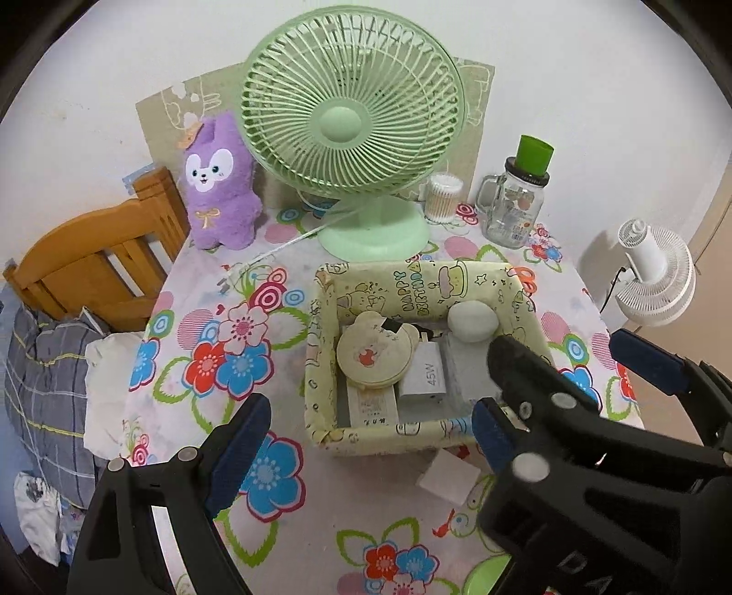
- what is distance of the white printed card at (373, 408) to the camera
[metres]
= 0.247
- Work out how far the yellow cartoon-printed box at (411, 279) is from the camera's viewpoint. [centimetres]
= 26.5
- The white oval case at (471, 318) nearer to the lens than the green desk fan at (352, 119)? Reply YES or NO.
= NO
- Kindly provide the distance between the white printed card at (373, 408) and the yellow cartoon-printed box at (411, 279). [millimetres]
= 125
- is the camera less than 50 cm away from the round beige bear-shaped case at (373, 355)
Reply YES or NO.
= YES
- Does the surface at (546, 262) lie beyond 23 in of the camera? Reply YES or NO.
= NO
